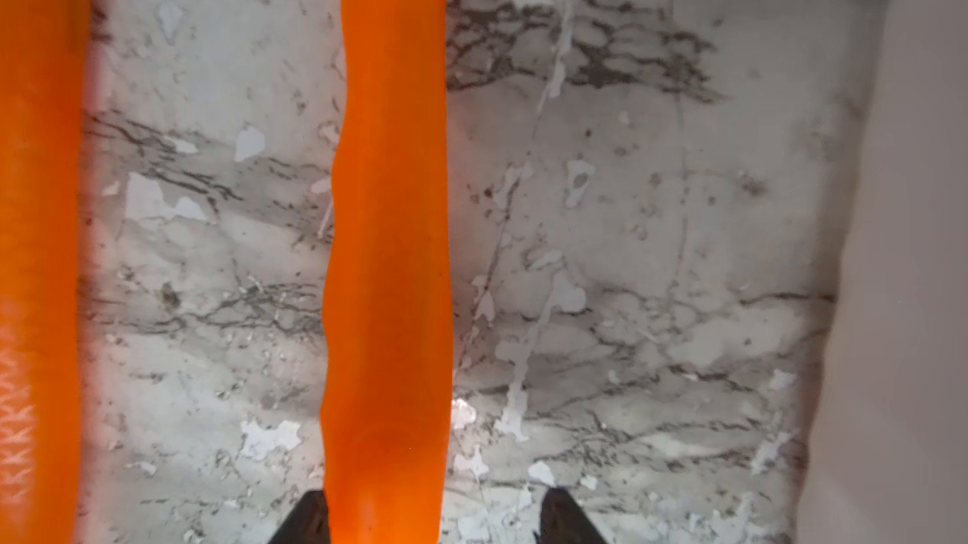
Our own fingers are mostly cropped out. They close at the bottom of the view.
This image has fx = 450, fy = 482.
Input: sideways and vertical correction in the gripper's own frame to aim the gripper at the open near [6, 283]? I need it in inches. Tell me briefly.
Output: It's 3.2in left and 1.8in up in the gripper's frame.
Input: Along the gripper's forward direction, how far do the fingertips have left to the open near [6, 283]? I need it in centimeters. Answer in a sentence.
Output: Measured along the approach axis, the fingertips are short of the open near [6, 283] by 1.2cm.
